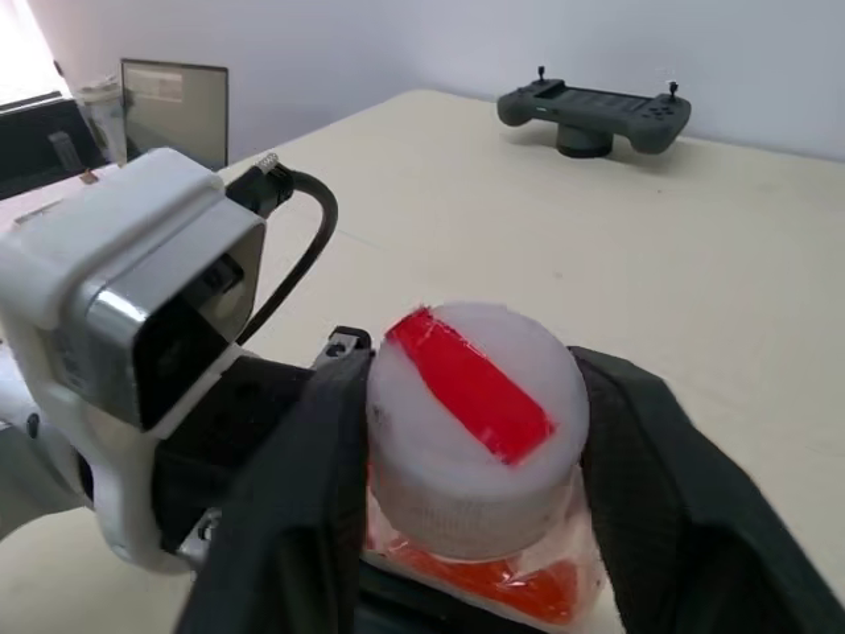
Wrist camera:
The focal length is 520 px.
| the white-and-red cap at (473, 423) width estimate | 3.4 cm |
| the white-and-red cap at (473, 423) distance to camera | 8.0 cm |
